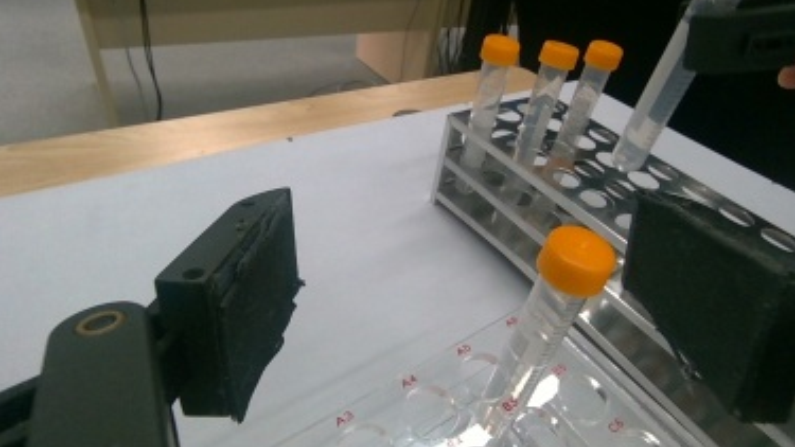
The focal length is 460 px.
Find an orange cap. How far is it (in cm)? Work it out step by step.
Position in the image: (577, 257)
Endpoints: (545, 246), (608, 277)
Apparent size = sqrt((608 - 545)**2 + (277 - 246)**2) = 70 px
Physical size ~ 2.0 cm
Distance = focal length * physical size / apparent size = 460 * 2.0 / 70 = 13.1 cm
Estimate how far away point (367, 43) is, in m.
2.250
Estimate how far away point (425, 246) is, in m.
0.309
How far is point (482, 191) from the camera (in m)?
0.295
